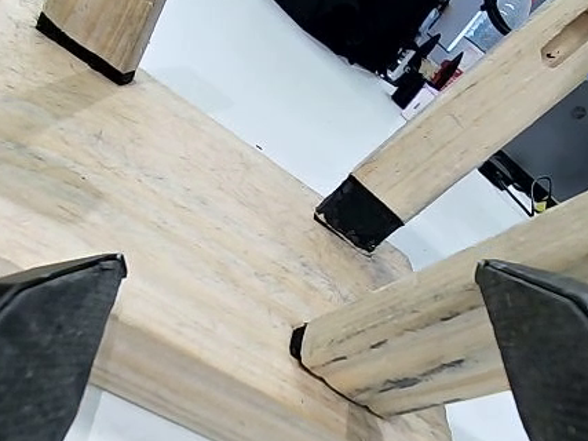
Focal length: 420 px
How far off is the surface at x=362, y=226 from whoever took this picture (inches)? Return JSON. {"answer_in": 8.3}
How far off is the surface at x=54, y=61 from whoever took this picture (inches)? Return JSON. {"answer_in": 6.8}
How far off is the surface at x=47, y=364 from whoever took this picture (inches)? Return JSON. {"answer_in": 2.8}
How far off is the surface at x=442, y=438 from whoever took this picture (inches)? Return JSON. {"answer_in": 5.5}
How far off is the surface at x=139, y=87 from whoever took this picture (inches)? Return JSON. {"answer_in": 7.8}
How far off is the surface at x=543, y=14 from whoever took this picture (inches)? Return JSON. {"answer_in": 7.1}
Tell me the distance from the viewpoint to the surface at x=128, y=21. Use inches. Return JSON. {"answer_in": 7.2}
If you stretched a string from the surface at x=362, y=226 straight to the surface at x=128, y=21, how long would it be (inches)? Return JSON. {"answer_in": 5.4}
